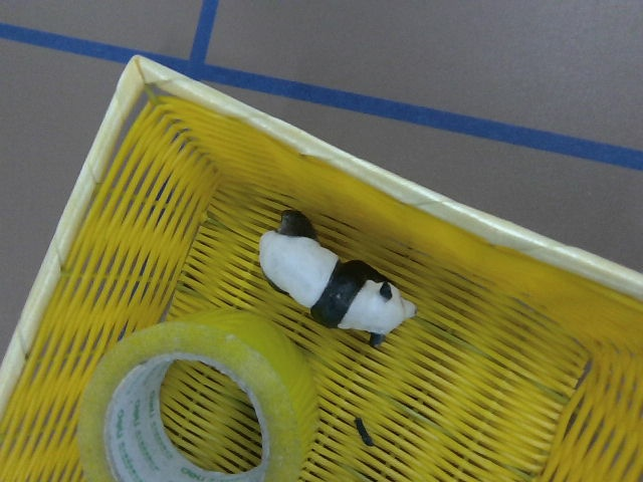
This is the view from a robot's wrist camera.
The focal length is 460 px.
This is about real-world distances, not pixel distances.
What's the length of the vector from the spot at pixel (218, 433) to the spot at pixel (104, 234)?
Around 13.0 cm.
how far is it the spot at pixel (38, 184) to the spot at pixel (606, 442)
Around 34.3 cm.
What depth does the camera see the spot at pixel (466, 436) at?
Around 24.0 cm.
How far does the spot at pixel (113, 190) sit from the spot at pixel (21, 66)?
Around 14.3 cm.
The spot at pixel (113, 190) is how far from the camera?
Around 22.7 cm.
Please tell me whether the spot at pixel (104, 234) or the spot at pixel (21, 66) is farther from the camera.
The spot at pixel (21, 66).
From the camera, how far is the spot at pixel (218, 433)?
Around 26.8 cm.
